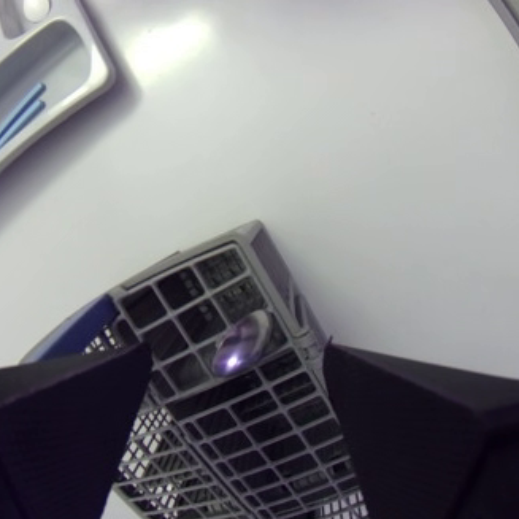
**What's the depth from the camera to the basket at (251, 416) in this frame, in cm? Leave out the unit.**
16.0

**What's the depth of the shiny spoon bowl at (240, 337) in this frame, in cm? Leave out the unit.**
13.5

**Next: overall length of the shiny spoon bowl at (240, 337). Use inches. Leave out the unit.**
1.2

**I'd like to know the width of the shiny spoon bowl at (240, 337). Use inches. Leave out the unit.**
0.7

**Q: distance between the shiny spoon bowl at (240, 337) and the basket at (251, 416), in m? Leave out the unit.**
0.052

